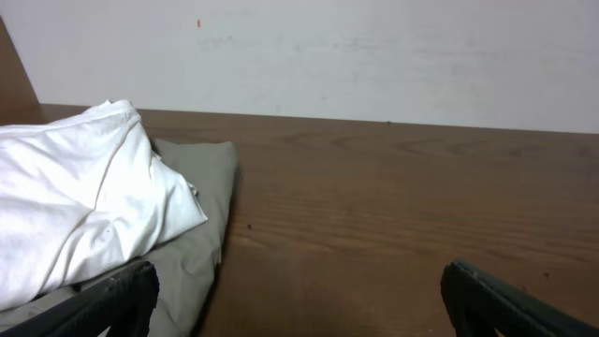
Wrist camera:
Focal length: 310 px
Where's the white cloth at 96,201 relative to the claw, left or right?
That's left.
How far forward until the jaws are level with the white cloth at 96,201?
The white cloth at 96,201: 14.2 centimetres.
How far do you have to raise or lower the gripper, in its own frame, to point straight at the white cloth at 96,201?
Move 6.2 centimetres down.
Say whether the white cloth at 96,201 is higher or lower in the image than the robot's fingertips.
The white cloth at 96,201 is higher in the image.
